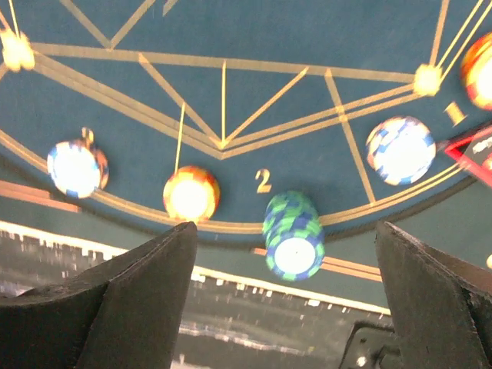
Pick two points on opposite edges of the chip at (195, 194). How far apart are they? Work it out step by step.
Physical size: about 4.2 cm
Edge pixels: (163, 194), (219, 194)
Apparent size = 219 - 163 = 56 px
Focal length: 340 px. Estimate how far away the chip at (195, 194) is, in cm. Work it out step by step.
Depth = focal length * physical size / apparent size = 340 * 4.2 / 56 = 25.5 cm
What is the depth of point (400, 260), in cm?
12.1
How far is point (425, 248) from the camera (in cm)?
11.1
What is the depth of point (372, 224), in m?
0.277
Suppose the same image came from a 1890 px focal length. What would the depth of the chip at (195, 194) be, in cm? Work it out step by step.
Depth = focal length * physical size / apparent size = 1890 * 4.2 / 56 = 141.8 cm
